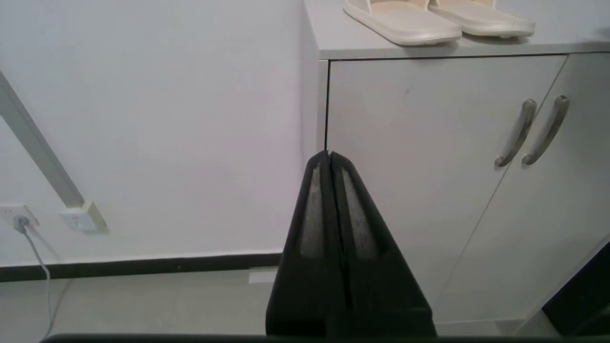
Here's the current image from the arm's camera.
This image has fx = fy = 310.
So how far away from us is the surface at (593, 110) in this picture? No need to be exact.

Around 0.35 metres

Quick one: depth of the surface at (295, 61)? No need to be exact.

Around 0.50 metres

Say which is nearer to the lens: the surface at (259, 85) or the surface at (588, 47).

The surface at (588, 47)

